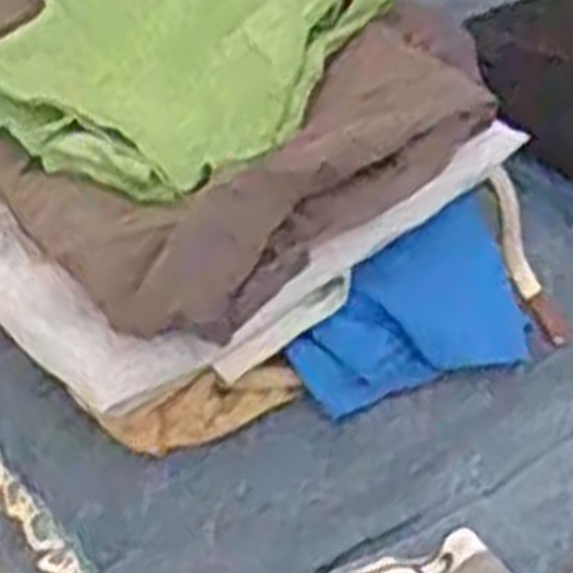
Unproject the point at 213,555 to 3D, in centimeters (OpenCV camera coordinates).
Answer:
(-3.4, 12.4, 58.9)

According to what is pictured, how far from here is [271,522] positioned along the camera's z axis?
0.60 metres

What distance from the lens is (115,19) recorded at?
74.5cm

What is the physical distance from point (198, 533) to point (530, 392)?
192 mm

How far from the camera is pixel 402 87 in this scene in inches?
26.53

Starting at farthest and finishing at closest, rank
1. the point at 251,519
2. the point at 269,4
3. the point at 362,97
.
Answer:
the point at 269,4
the point at 362,97
the point at 251,519

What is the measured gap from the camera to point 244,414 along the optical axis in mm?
642

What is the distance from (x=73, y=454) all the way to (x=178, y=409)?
0.200 feet

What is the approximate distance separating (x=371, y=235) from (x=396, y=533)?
0.489 ft

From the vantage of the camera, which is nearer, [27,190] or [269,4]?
[27,190]

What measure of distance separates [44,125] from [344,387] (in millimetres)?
201

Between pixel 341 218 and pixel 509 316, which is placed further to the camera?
pixel 509 316

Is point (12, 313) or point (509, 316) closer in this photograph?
point (12, 313)

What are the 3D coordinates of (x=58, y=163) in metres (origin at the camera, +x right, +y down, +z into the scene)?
(-0.114, -0.061, 0.646)

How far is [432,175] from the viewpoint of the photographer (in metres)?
0.66

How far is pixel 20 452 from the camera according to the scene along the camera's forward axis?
2.191 ft

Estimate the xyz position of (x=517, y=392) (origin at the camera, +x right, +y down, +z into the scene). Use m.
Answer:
(0.118, 0.055, 0.670)

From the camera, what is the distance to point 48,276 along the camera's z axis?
623 millimetres

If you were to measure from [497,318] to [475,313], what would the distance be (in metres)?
0.01

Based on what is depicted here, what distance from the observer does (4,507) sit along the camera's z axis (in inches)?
26.71

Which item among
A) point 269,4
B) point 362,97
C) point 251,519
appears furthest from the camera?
point 269,4

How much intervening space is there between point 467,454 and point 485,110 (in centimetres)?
17.2

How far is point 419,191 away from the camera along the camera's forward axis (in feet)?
2.15
